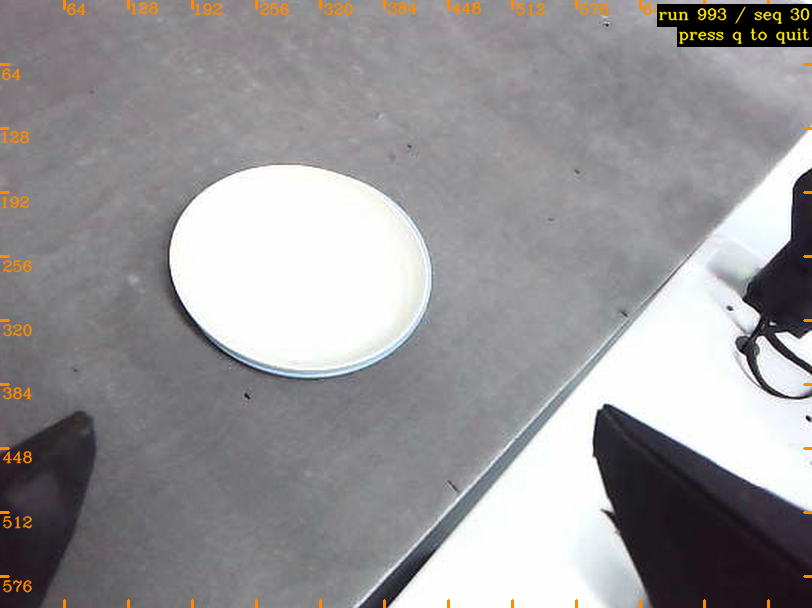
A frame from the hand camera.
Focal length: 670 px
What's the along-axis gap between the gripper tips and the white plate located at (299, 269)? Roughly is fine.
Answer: 16in
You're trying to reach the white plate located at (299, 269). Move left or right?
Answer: left
